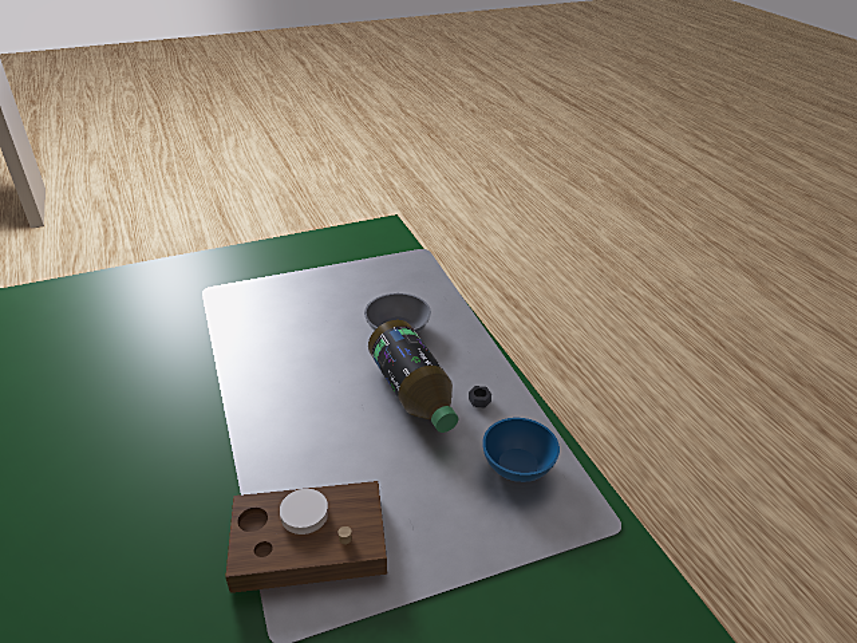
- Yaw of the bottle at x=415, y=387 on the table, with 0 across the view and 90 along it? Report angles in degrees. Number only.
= 65
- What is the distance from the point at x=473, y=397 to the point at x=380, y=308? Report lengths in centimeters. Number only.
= 22.6
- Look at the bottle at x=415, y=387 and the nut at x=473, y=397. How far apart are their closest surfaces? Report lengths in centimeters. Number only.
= 2.9
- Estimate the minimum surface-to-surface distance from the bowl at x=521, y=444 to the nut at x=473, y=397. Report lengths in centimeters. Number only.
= 6.0
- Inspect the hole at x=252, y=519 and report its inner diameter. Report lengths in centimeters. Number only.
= 3.1
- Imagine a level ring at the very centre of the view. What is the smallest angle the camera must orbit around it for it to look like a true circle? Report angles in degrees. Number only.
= 53
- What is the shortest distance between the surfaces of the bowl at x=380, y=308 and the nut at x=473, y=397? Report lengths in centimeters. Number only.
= 12.5
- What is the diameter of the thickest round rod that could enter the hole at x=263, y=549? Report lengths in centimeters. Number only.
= 1.8
